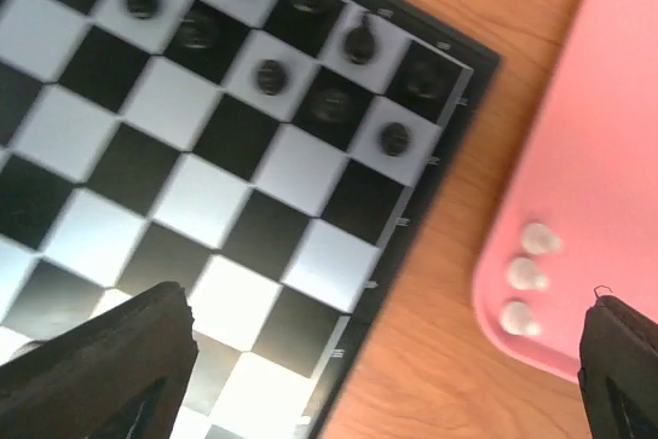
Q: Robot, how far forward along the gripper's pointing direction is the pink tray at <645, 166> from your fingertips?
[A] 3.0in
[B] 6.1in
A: B
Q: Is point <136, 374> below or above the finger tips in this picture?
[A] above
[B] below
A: B
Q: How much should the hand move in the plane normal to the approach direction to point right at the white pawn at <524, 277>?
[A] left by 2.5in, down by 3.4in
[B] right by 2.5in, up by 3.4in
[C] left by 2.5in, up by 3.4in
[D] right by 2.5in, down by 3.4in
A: D
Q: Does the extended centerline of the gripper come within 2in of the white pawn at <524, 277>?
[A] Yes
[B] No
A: B
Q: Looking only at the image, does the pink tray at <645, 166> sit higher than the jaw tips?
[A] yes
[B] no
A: A
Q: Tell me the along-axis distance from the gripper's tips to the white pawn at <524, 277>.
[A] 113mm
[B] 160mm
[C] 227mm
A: A
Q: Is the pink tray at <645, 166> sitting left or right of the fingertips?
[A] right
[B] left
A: A
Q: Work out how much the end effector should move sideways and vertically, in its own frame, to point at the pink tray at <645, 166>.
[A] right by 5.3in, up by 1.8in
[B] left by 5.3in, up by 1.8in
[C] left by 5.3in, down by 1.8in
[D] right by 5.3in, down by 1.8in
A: D
